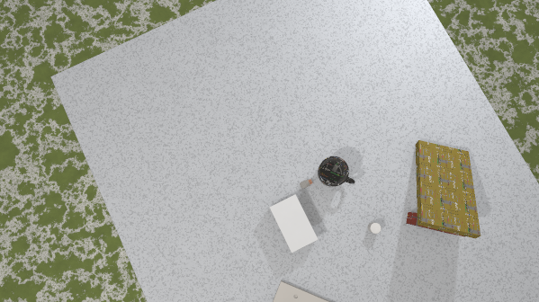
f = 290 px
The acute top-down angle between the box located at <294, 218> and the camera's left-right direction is 64°.
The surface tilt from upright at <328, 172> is 90°.
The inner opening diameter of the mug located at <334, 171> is 0.073 m.
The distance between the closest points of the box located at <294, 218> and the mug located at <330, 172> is 0.079 m.
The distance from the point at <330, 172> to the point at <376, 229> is 0.205 m.
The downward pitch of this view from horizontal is 80°.
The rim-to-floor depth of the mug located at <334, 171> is 0.073 m.
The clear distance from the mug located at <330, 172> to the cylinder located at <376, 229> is 0.124 m.
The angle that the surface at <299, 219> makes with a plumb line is 90°.
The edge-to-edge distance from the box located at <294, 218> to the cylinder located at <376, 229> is 0.150 m.
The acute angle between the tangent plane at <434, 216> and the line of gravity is 65°.
